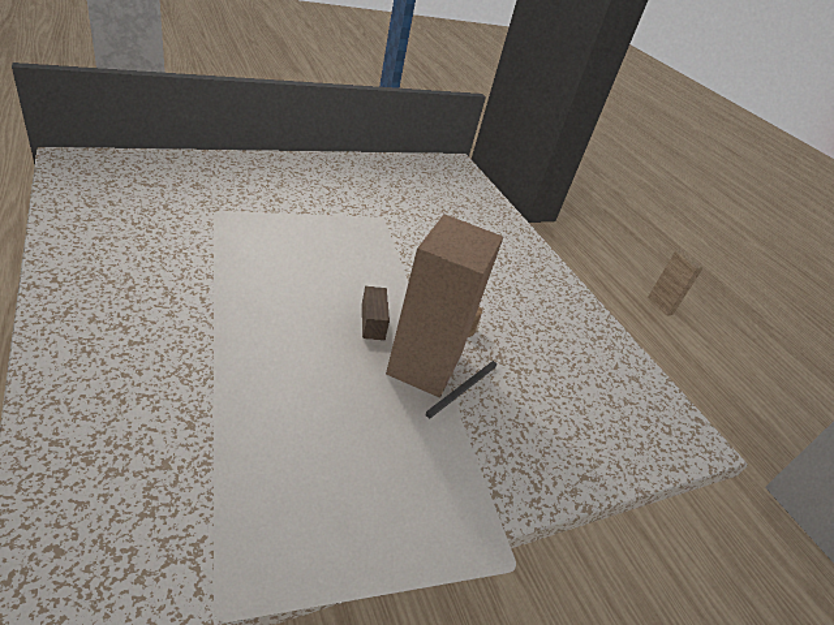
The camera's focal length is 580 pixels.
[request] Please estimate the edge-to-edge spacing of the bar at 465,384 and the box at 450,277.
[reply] 6mm
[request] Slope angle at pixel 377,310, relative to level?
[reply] 0°
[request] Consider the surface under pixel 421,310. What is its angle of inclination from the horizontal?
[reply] 90°
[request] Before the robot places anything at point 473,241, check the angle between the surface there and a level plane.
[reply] 0°
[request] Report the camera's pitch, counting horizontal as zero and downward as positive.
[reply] 39°
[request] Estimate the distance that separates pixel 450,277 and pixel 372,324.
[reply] 193mm
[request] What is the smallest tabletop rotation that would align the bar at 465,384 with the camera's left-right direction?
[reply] 48°
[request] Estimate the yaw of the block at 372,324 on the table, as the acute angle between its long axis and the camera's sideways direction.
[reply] 84°
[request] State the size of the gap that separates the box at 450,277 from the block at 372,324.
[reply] 27mm
